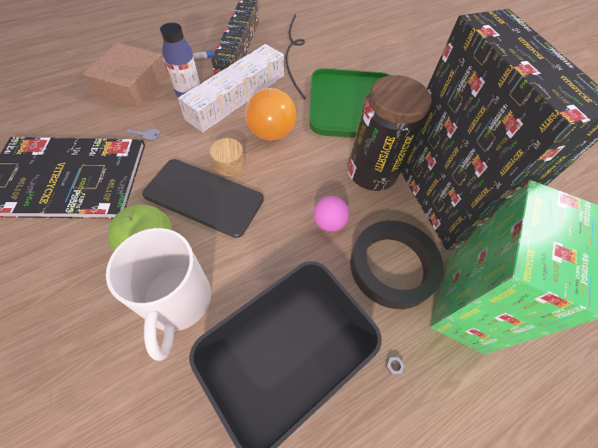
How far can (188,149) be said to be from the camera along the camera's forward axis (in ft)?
1.638

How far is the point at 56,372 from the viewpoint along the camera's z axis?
34.4cm

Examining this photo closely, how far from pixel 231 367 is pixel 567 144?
0.368m

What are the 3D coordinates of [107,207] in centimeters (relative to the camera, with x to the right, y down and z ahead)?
(-24.9, -2.2, 42.8)

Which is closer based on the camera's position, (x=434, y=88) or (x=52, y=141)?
(x=434, y=88)

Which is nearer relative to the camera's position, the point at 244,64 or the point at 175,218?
the point at 175,218

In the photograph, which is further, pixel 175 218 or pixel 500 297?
pixel 175 218

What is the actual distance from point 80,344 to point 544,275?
0.437 m

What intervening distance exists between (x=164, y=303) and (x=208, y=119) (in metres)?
0.316

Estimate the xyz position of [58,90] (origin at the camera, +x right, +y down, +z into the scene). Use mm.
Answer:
(-407, -226, 549)

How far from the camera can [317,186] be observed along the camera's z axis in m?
0.476

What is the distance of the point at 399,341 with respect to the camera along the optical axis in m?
0.376

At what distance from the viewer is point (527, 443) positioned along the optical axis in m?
0.335

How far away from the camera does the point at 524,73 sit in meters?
0.275

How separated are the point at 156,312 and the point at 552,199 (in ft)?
1.171

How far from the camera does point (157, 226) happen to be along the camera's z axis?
0.372 metres

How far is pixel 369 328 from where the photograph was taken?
34.0cm

